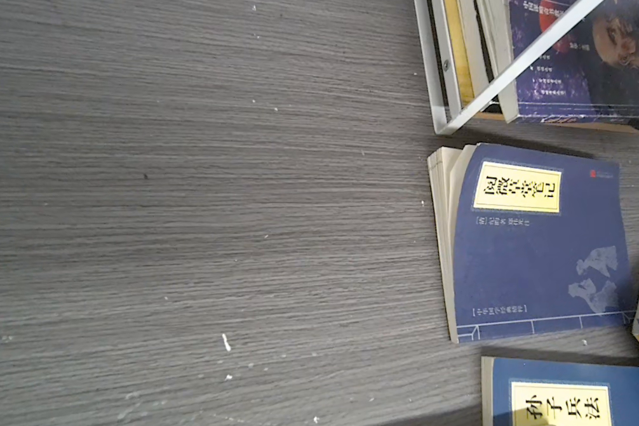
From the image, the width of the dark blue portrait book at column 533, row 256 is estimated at 0.128 m.
